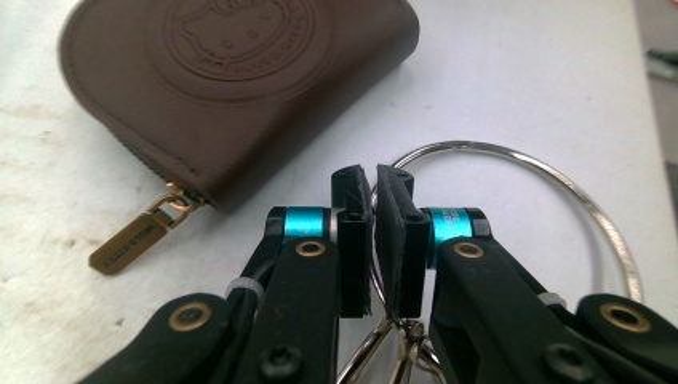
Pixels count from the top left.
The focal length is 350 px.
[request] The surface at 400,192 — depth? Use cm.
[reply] 9
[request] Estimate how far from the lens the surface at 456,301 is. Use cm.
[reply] 6
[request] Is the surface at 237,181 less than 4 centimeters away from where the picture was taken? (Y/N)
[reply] N
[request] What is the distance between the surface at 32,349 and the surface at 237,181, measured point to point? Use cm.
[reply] 8
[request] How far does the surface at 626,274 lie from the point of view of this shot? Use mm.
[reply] 120
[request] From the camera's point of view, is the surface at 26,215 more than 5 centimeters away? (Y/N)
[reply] Y
